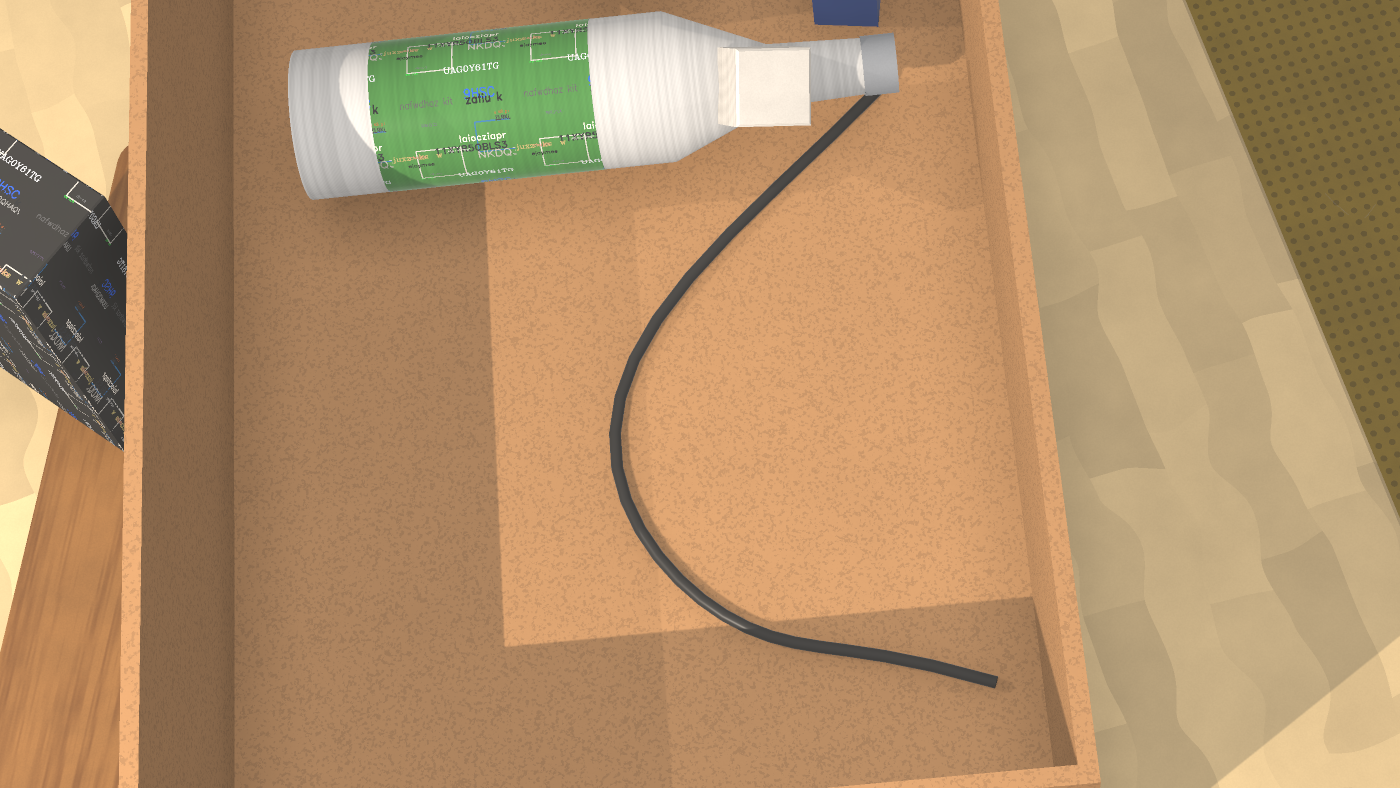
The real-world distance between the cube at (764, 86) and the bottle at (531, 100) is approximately 0.1 metres.
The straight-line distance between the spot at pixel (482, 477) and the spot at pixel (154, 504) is 0.2 metres.
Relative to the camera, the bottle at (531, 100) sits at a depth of 1.4 metres.
